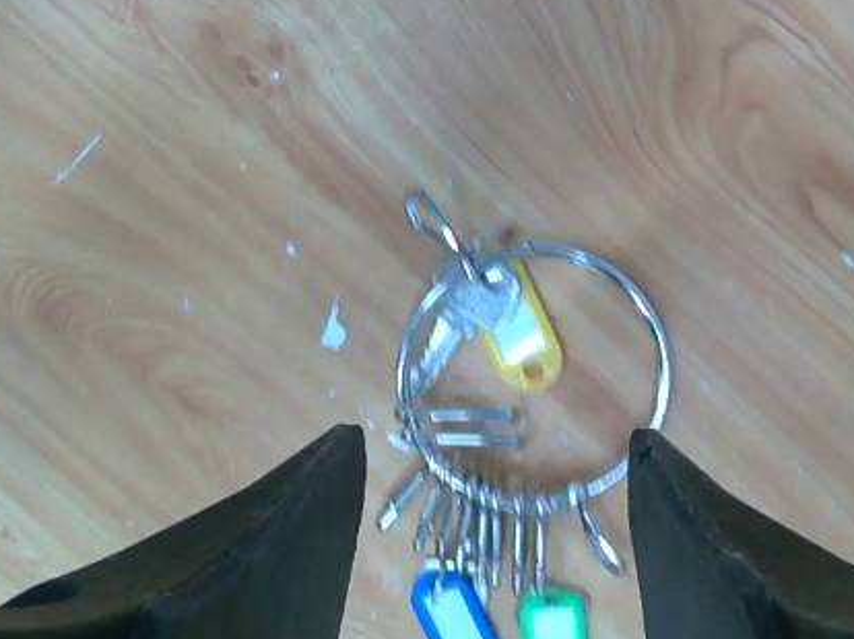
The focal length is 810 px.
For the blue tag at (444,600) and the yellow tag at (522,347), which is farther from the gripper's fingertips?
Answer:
the blue tag
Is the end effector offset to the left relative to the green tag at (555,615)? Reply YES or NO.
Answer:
YES
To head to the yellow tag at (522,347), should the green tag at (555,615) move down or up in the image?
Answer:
up
